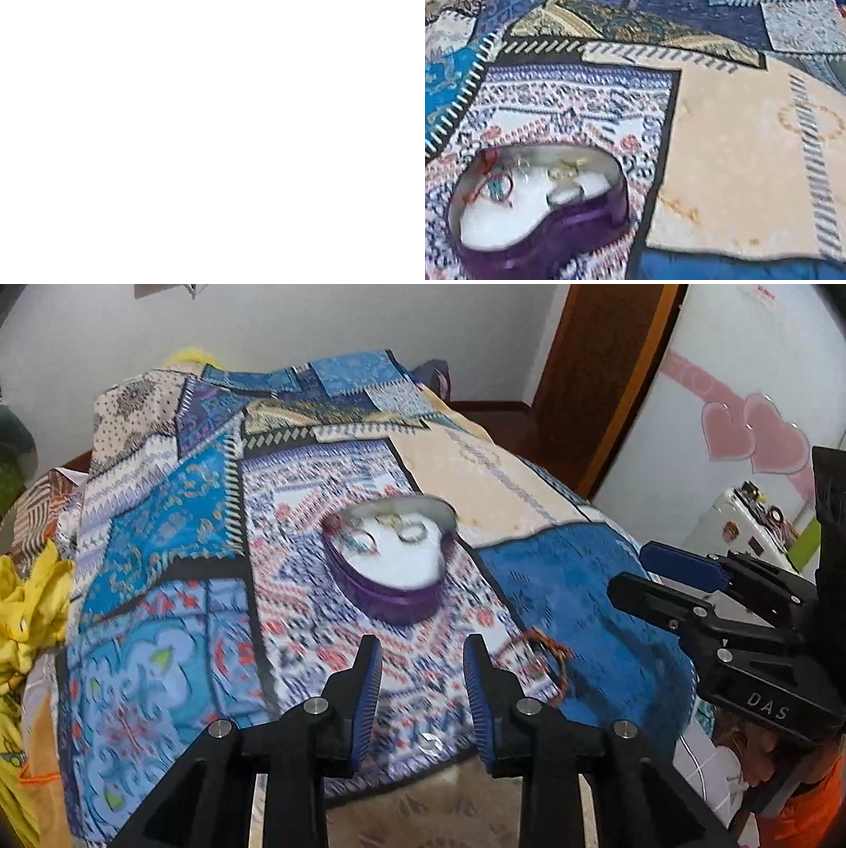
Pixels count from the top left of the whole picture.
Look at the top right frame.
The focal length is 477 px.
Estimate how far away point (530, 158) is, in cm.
29.1
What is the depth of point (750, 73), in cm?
39.6
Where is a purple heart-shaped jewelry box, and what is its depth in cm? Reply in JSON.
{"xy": [549, 246], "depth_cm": 23.3}
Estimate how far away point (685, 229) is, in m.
0.262
